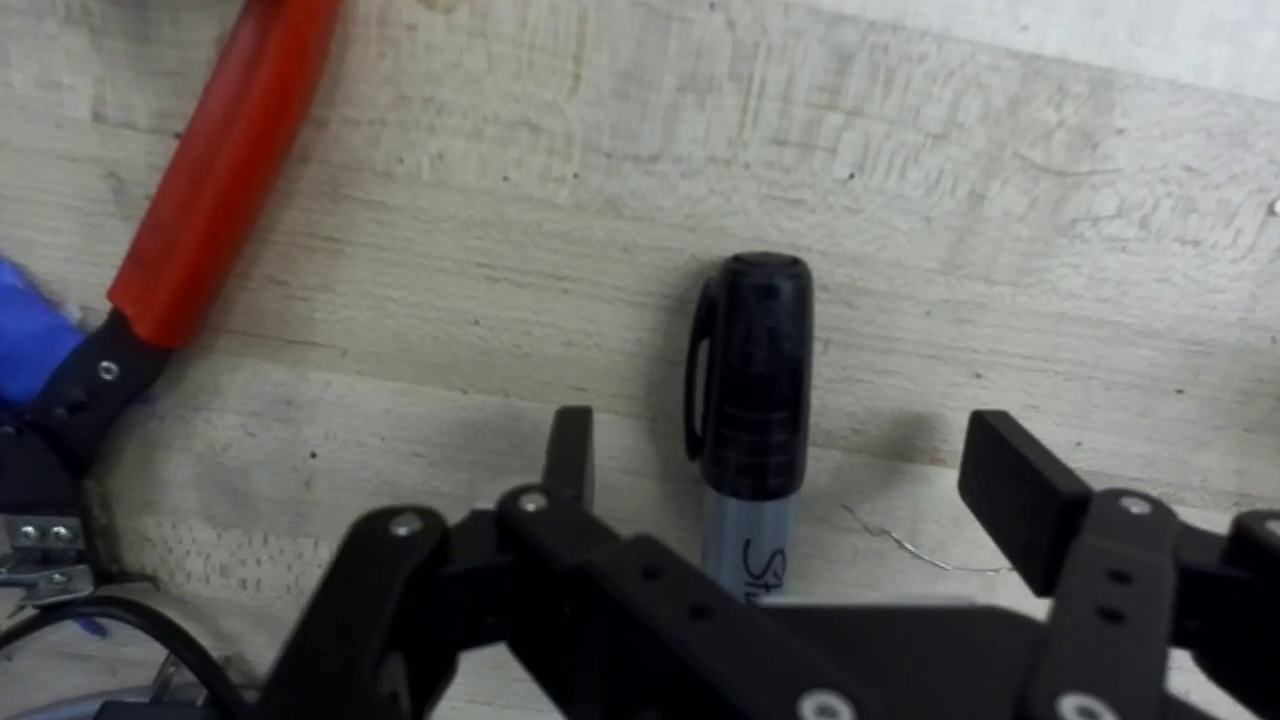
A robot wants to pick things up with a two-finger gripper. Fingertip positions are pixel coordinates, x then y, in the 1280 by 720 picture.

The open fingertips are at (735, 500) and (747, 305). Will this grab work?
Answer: No

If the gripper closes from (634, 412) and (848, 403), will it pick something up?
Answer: Yes

